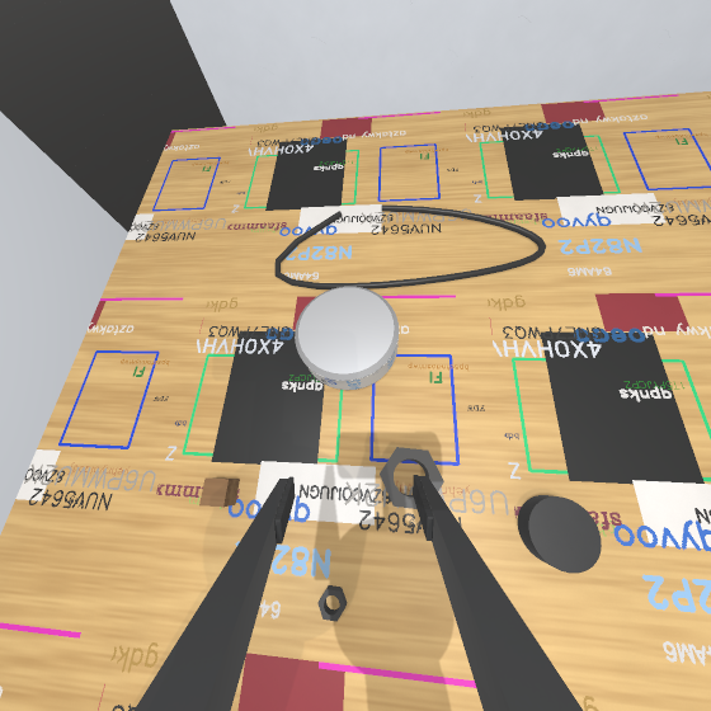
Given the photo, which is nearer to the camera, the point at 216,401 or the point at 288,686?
the point at 288,686

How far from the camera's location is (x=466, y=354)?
0.259 m

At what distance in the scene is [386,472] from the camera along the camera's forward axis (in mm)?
211

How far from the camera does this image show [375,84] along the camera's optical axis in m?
0.512

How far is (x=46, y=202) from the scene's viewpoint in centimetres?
48.0

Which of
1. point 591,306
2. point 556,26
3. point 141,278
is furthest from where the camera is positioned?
point 556,26

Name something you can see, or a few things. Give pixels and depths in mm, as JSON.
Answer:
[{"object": "block", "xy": [220, 491], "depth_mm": 219}, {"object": "nut", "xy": [409, 455], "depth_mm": 214}, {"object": "cap", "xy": [560, 533], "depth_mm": 190}, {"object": "can", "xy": [348, 337], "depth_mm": 237}]

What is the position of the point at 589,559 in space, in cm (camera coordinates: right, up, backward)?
(14.3, -12.4, -18.4)

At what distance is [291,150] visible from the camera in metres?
0.382

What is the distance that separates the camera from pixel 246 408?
0.852 feet

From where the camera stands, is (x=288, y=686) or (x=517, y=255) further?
(x=517, y=255)

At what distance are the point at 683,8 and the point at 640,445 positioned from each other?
24.60 inches

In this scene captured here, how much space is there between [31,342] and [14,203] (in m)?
0.202

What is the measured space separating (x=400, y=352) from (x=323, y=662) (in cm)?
22.0

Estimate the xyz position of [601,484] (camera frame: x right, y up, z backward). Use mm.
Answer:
(174, -91, -214)

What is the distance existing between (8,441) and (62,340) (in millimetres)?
165

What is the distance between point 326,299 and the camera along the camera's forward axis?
0.252 meters

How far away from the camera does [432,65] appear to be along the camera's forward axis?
48.5 cm
